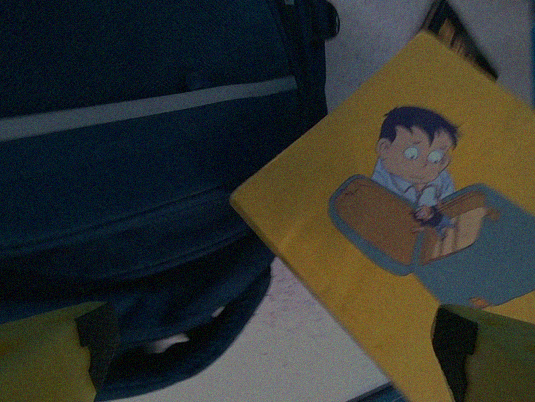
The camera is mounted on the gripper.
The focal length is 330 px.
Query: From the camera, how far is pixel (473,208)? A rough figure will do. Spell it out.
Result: sixteen centimetres
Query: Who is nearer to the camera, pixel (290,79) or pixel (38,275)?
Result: pixel (38,275)
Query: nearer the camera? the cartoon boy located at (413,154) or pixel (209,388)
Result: the cartoon boy located at (413,154)
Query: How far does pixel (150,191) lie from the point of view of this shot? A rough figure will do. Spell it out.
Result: seventeen centimetres
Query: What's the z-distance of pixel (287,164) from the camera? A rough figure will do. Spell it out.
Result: seventeen centimetres
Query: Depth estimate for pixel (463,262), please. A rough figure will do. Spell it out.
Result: fifteen centimetres
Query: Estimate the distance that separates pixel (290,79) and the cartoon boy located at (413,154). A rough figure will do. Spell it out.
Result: ten centimetres
